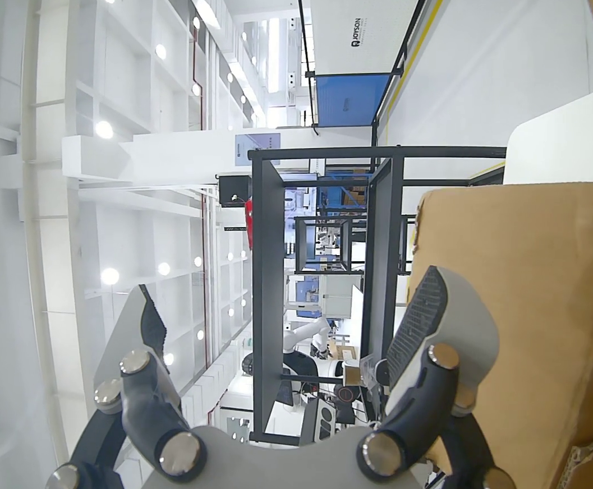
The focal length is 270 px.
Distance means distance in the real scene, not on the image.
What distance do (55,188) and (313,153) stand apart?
460.1cm

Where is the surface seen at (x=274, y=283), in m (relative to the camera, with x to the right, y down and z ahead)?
(-0.074, 0.133, 0.836)

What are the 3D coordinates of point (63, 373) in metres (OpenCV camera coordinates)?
(-3.378, 1.868, 3.659)

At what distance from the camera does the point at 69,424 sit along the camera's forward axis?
3620 millimetres

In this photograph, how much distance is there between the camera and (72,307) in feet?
12.024

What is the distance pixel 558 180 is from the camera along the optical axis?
0.328m

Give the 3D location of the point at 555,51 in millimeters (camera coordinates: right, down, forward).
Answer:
(980, -735, 963)

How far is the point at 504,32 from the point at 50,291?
5428 millimetres

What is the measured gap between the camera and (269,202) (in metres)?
0.757

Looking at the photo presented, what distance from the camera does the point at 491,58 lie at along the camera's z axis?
1.378 m

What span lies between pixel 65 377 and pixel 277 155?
4940 millimetres

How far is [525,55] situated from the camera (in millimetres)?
1132

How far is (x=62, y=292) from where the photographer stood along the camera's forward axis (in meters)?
3.676

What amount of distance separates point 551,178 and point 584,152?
5.6 cm

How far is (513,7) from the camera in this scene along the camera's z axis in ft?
3.934

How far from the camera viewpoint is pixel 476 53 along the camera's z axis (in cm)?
152.5

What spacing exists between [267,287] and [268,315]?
0.079 meters

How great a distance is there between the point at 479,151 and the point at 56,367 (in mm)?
5339
